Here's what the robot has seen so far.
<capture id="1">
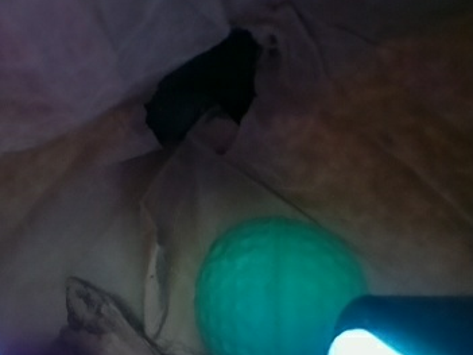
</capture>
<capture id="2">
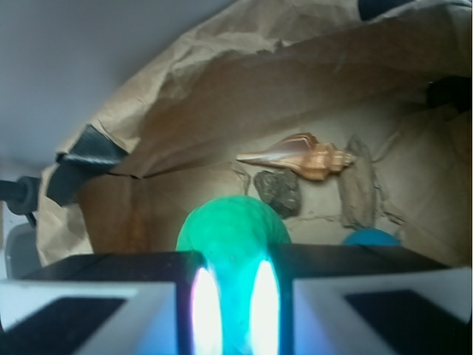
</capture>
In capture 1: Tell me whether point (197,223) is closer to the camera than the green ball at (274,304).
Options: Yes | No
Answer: No
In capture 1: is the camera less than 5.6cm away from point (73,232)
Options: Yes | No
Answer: No
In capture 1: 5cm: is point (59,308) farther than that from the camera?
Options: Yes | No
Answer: Yes
